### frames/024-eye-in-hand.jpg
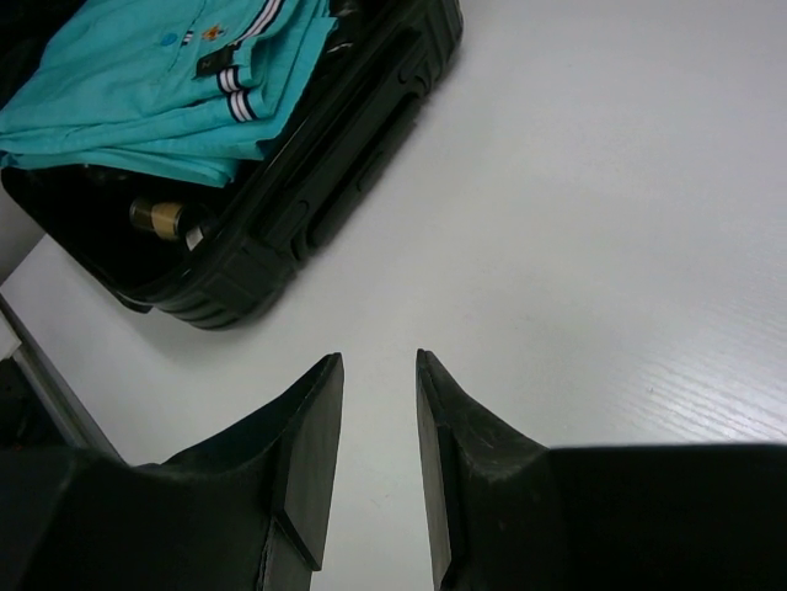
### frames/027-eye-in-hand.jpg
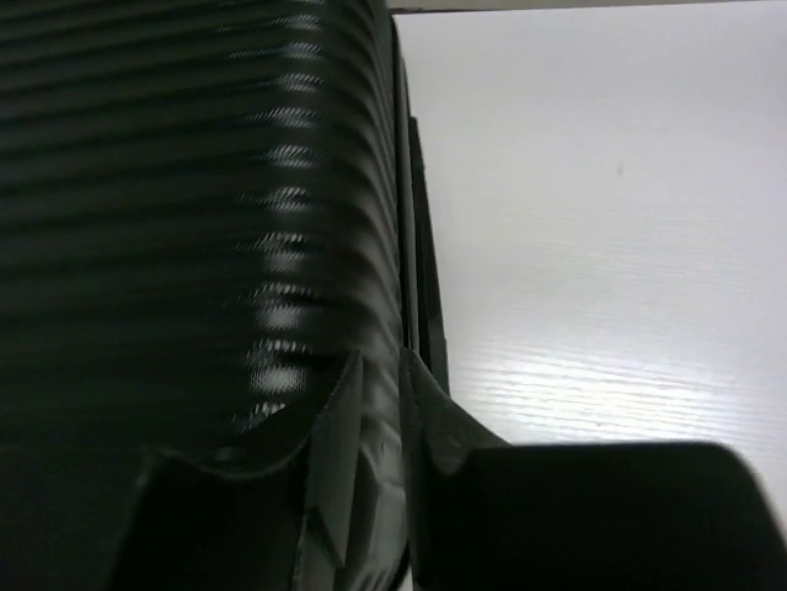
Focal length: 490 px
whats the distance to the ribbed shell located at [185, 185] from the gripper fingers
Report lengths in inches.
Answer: 4.3 in
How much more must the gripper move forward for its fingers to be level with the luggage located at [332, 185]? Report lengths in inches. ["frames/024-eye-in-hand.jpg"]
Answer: 9.7 in
